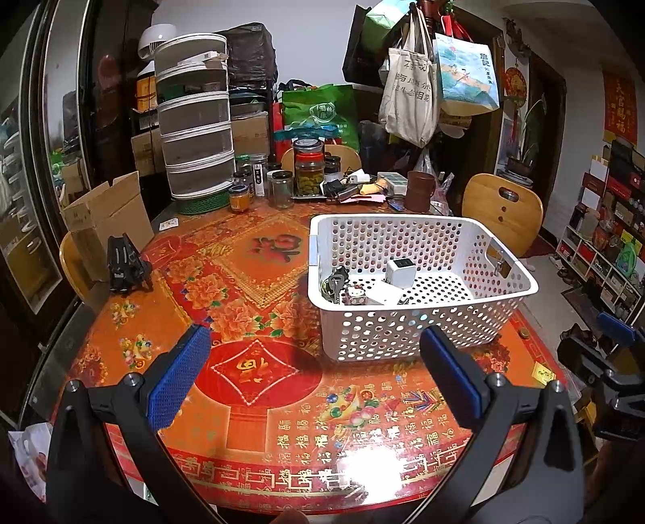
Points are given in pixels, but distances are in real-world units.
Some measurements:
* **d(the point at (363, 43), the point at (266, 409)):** 1223 mm
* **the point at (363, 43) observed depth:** 755 mm
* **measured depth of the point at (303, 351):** 329 mm
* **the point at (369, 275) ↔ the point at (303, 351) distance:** 190 mm
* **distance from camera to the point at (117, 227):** 442 mm
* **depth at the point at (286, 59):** 1160 mm
